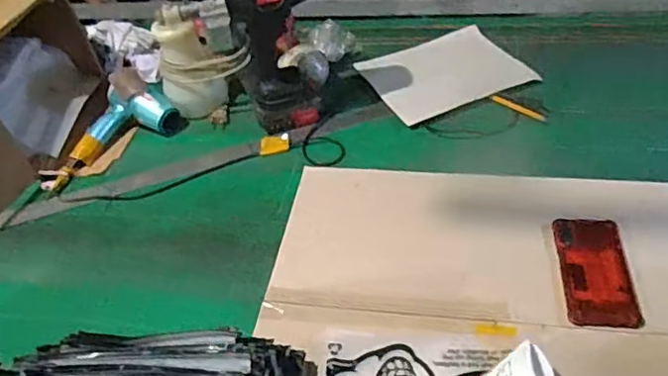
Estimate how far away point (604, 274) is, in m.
0.741
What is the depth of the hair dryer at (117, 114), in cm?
102.1
